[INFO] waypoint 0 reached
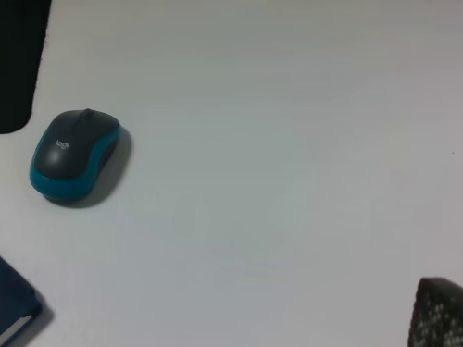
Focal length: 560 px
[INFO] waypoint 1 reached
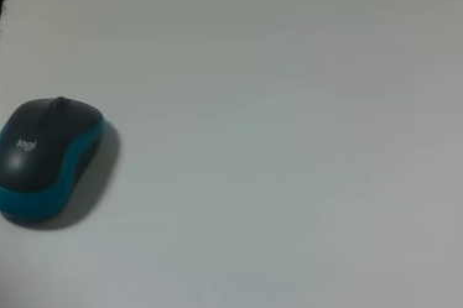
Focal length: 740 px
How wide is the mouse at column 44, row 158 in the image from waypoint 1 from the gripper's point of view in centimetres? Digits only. 5.4
